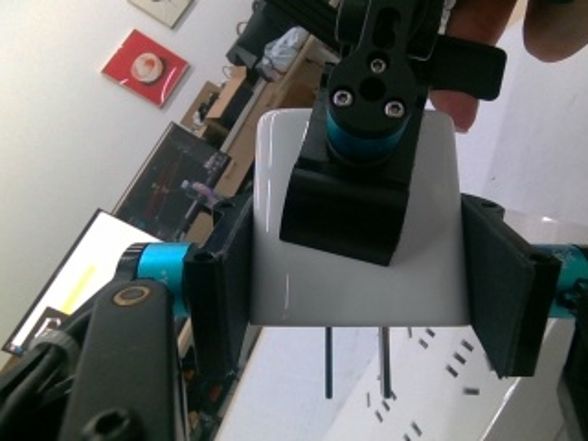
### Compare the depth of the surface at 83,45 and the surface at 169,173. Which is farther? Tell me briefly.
It's the surface at 83,45.

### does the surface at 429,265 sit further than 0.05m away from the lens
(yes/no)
yes

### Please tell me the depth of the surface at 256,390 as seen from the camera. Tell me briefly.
About 0.44m from the camera.

